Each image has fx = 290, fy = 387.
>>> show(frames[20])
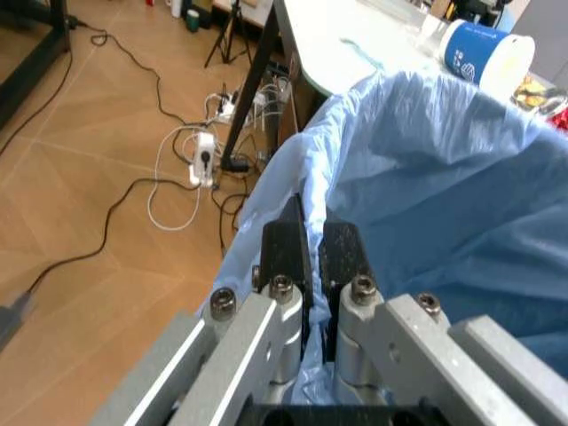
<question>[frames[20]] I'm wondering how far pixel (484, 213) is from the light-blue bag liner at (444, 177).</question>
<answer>Around 3.8 cm</answer>
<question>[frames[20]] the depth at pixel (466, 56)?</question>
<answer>Around 48.2 cm</answer>
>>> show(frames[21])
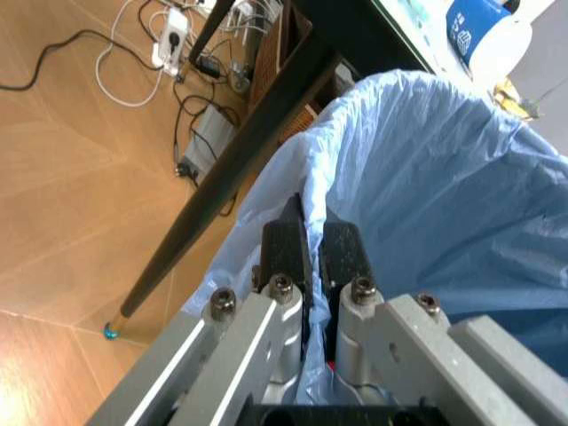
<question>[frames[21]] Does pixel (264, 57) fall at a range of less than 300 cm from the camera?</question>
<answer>Yes</answer>
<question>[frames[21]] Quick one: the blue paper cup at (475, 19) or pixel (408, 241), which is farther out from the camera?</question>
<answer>The blue paper cup at (475, 19)</answer>
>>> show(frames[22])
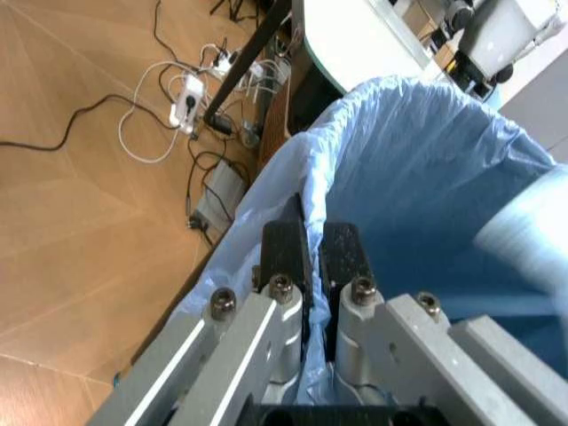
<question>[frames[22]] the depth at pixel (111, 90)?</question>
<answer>Around 105.9 cm</answer>
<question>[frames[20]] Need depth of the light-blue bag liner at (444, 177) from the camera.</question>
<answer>Around 19.6 cm</answer>
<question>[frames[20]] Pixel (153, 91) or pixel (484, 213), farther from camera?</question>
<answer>Pixel (153, 91)</answer>
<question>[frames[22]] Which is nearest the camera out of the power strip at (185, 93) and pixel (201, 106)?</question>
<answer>The power strip at (185, 93)</answer>
